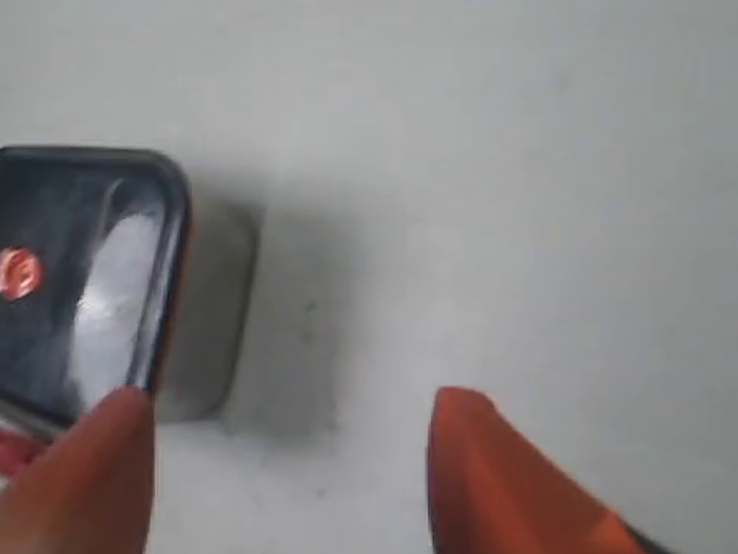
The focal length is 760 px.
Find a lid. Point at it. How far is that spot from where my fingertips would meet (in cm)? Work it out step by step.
Where the fingertips would meet: pixel (296, 443), depth ≈ 12.0 cm
Lid: pixel (56, 304), depth ≈ 40.9 cm
Forward = object depth - fingertip depth = 40.9 - 12.0 = 28.9 cm
Right of the fingertips ≈ -12.9 cm
Down from the fingertips ≈ 0.3 cm
Straight-line distance = √(forward² + right² + down²) = √(28.9² + (-12.9)² + 0.3²) = 31.6 cm
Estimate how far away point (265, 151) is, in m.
0.444
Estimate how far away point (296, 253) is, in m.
0.410
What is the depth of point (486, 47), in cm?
36.2
